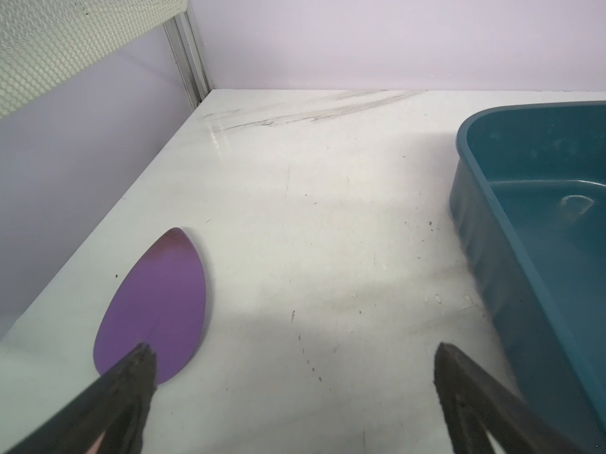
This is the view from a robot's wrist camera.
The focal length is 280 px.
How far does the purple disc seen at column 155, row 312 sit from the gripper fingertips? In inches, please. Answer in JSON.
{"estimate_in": 5.3}
